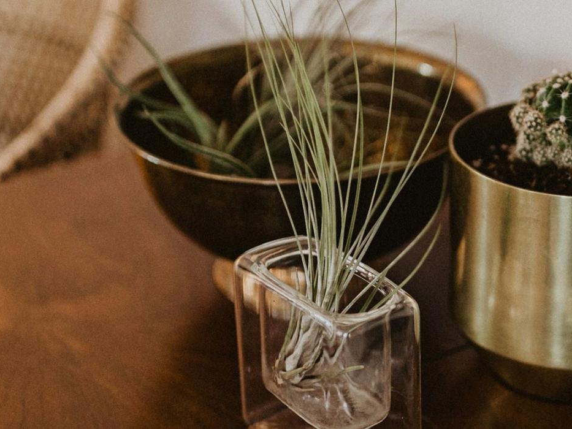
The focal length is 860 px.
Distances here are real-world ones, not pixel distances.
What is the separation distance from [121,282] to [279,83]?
248 millimetres

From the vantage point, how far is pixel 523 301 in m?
0.54

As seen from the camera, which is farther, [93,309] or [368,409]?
[93,309]

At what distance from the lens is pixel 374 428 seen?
536 millimetres

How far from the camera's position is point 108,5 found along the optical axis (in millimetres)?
1337

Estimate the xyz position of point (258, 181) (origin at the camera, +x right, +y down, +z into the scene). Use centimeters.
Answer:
(-2, -2, 62)

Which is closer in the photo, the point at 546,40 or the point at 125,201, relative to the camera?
the point at 546,40

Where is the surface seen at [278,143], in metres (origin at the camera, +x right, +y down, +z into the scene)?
(-0.01, -0.06, 0.75)

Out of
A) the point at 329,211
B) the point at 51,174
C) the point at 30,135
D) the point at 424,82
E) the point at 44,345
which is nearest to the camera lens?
the point at 329,211

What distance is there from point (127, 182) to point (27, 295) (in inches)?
8.8

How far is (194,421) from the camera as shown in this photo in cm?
61

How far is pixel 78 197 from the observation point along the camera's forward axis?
3.09 feet

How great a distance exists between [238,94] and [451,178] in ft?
1.21

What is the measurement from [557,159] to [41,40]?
1116 millimetres

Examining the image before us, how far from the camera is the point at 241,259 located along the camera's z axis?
22.0 inches

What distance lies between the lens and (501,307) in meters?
0.55

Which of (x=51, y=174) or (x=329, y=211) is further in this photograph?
(x=51, y=174)

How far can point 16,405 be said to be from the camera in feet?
2.08

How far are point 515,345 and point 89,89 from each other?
84cm

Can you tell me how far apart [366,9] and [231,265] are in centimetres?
32

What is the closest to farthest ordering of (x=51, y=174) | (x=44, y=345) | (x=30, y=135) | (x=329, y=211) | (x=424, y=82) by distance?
(x=329, y=211) < (x=44, y=345) < (x=424, y=82) < (x=51, y=174) < (x=30, y=135)

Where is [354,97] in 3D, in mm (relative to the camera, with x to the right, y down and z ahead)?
(70, -120, 886)

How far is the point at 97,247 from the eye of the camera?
2.77ft
